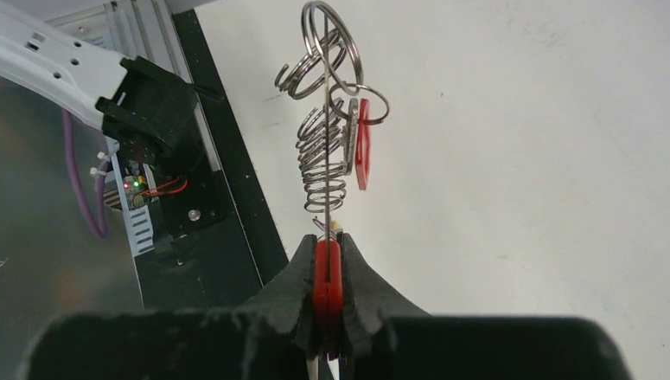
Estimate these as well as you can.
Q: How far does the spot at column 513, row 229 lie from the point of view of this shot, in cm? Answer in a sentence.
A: The z-distance from the camera to the spot at column 513, row 229 is 43.9 centimetres.
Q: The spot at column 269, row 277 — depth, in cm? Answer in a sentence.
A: The z-distance from the camera to the spot at column 269, row 277 is 41.9 centimetres.
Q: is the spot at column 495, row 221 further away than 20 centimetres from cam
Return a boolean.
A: true
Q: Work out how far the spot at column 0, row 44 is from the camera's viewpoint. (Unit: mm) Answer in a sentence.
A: The camera is separated from the spot at column 0, row 44 by 305 millimetres.
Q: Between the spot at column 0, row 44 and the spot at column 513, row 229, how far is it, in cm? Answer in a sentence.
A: The actual distance between the spot at column 513, row 229 and the spot at column 0, row 44 is close to 53.2 centimetres.
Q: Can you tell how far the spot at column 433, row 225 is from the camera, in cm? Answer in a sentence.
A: The z-distance from the camera to the spot at column 433, row 225 is 44.1 centimetres.
